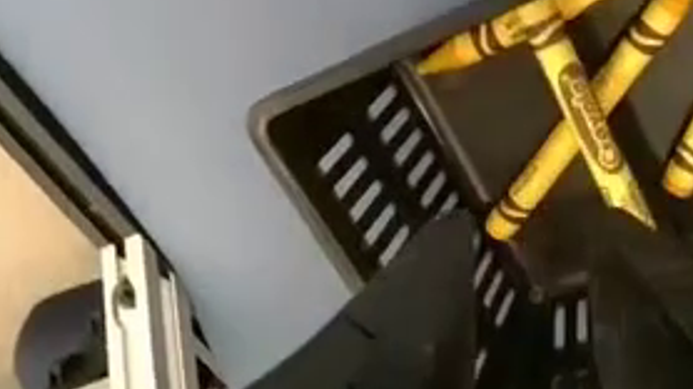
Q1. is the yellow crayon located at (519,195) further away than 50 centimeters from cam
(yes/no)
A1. No.

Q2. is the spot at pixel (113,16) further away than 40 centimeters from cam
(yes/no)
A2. No.

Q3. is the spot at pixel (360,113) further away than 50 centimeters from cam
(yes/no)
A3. No.

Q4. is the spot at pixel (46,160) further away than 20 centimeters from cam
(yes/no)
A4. Yes.

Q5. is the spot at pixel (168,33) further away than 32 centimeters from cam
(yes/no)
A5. No.

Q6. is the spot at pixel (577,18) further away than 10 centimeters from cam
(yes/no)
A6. Yes.

